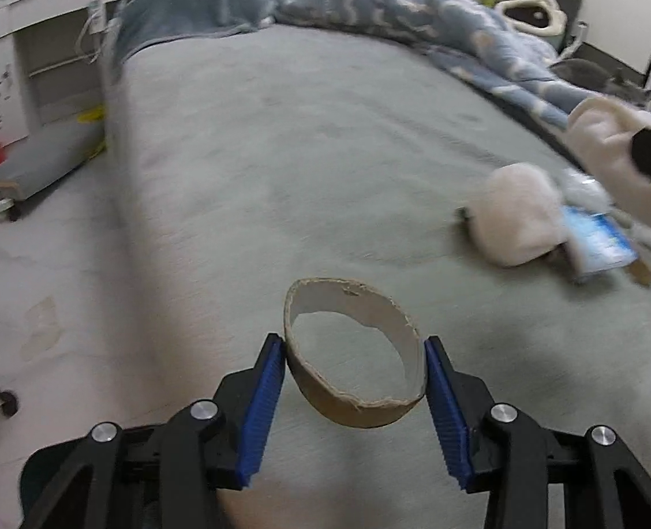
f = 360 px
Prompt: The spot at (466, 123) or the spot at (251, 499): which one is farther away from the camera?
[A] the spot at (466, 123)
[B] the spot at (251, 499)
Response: [A] the spot at (466, 123)

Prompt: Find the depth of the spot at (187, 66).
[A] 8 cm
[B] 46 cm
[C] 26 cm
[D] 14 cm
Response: [B] 46 cm

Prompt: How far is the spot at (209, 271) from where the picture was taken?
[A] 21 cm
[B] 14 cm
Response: [A] 21 cm

